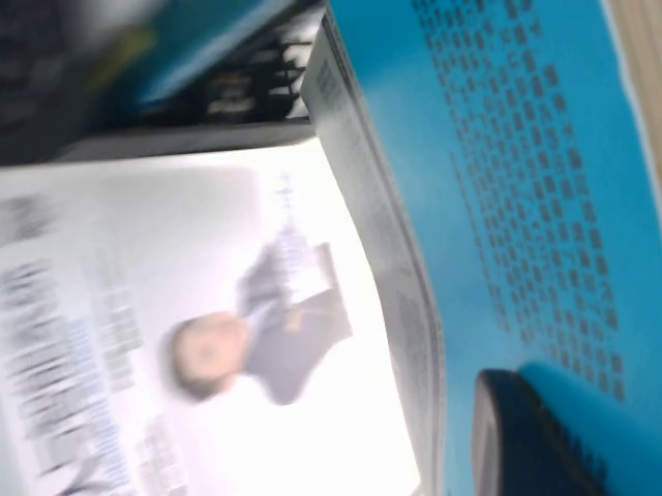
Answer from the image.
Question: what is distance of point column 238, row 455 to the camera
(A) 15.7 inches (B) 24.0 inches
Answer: (A)

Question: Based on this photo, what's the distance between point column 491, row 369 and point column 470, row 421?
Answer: 0.9 inches.

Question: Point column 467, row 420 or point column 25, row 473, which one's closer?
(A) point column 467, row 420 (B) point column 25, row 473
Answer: (A)

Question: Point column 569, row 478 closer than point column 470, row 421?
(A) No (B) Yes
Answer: (B)

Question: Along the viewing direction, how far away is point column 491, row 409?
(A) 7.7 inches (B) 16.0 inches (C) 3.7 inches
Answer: (C)

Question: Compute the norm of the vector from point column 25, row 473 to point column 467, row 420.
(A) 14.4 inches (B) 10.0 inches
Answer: (B)

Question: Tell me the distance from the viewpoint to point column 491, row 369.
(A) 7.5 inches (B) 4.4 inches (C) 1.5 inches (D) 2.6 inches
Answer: (B)

